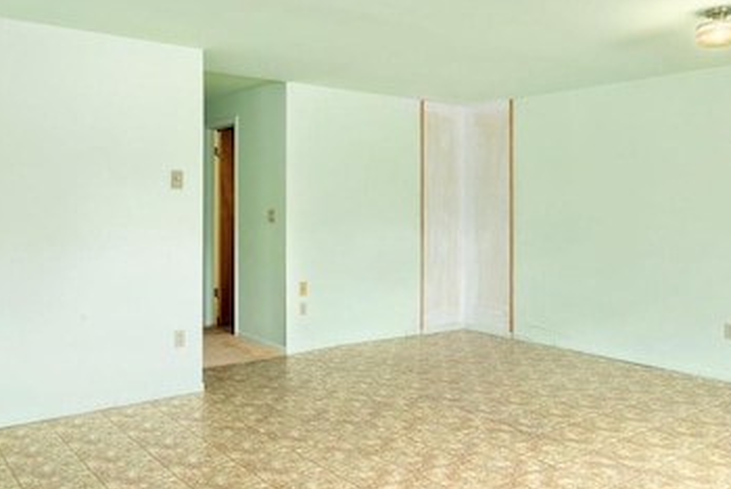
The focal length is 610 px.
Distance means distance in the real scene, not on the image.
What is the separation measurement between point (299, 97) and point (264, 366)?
2336 mm

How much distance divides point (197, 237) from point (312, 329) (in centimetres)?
170

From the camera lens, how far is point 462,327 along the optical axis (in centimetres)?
673

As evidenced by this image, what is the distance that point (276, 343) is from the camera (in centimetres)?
559

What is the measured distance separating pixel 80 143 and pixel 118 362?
1.44 m

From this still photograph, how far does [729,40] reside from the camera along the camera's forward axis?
3.35 metres

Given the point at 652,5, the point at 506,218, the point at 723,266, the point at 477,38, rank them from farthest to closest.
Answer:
the point at 506,218, the point at 723,266, the point at 477,38, the point at 652,5

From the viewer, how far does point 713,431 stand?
3.80m

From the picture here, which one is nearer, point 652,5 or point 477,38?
point 652,5

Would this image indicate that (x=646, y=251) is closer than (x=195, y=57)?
No

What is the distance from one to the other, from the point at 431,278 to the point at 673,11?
363cm

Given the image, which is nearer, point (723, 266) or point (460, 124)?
point (723, 266)

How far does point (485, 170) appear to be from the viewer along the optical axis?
21.4 feet

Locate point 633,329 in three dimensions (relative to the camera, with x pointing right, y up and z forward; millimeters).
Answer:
(2254, -702, 5409)

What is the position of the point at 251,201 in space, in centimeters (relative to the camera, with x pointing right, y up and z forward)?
(-111, 42, 586)

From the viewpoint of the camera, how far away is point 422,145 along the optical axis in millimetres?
6268

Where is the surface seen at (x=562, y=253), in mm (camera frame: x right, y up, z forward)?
(1822, -74, 5869)

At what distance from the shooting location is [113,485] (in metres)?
2.86

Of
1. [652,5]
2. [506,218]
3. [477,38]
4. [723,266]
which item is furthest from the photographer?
[506,218]

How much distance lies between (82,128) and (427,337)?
3.83 metres

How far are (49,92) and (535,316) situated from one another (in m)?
4.65

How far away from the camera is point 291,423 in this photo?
3748 mm

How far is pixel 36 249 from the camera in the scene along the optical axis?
3610 millimetres
